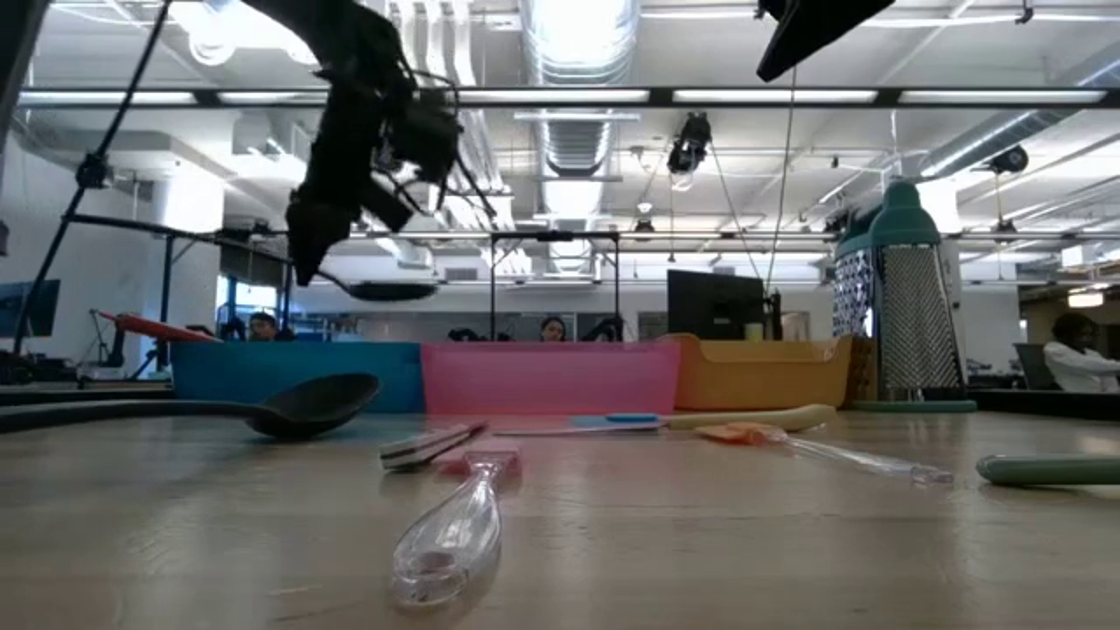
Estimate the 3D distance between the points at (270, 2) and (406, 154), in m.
0.175
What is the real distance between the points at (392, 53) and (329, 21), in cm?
6.1
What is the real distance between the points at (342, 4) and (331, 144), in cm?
13.3
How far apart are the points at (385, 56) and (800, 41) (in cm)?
38.5
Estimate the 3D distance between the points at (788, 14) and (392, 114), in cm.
39.0
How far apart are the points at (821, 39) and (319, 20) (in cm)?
44.2
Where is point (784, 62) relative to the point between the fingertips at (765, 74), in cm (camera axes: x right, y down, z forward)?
0.9, -0.4, -0.9
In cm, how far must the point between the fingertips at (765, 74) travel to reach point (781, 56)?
1.4
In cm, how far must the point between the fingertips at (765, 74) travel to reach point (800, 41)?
2.7
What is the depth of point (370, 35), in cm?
55.0
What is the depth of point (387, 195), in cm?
58.3
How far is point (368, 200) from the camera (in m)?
0.576
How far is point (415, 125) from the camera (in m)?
0.579
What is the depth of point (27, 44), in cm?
42.8
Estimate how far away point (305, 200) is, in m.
0.504
